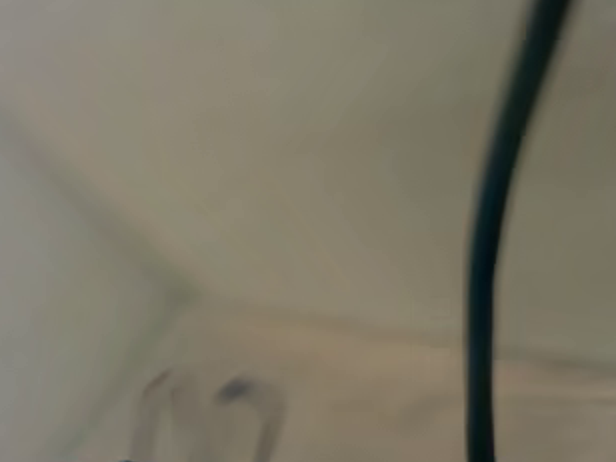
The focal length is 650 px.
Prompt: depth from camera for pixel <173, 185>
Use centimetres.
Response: 69.3 centimetres

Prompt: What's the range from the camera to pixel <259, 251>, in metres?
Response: 0.689 metres

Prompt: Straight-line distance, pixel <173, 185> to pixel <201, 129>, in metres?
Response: 0.165 metres

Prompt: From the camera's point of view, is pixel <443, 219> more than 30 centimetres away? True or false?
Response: true

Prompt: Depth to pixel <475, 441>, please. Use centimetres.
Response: 46.1 centimetres

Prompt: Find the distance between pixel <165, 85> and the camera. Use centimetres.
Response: 51.5 centimetres

